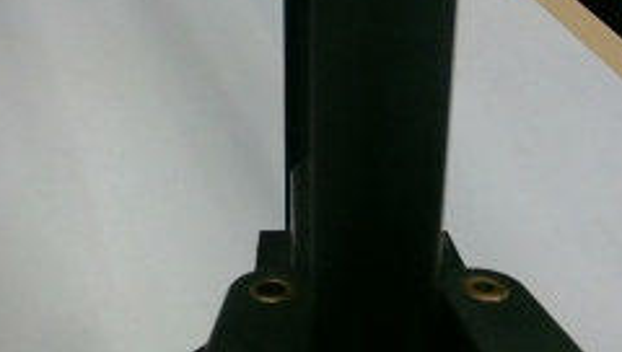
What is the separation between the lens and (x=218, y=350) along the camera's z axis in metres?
0.065

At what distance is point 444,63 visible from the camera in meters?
0.053

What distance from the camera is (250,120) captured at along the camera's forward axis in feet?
0.890

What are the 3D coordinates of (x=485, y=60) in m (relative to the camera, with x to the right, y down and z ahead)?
(0.113, -0.075, 0.366)

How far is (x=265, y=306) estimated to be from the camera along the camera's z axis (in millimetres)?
75

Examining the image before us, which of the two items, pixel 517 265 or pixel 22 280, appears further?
pixel 517 265

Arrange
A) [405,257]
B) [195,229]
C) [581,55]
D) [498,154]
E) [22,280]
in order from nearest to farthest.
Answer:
[405,257] < [22,280] < [195,229] < [498,154] < [581,55]

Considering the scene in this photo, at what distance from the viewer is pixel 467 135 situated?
0.310 meters

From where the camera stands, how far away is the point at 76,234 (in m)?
0.207

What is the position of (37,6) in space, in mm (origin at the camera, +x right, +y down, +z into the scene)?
(-140, -87, 282)

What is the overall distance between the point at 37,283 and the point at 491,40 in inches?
12.58

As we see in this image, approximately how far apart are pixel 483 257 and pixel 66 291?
0.568 feet

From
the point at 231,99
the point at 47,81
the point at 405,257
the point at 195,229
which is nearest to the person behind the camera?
the point at 405,257

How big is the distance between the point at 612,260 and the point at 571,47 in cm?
19.4

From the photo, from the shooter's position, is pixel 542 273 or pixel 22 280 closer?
pixel 22 280

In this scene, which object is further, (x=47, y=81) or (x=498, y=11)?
(x=498, y=11)

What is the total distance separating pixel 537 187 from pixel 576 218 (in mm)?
24

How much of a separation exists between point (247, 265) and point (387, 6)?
179 millimetres

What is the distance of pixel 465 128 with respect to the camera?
31.3 cm

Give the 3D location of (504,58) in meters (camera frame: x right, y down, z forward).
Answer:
(0.128, -0.078, 0.375)

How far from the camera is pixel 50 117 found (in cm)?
23.9

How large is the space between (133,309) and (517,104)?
254 mm

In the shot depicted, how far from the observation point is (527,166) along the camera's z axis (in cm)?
30.5
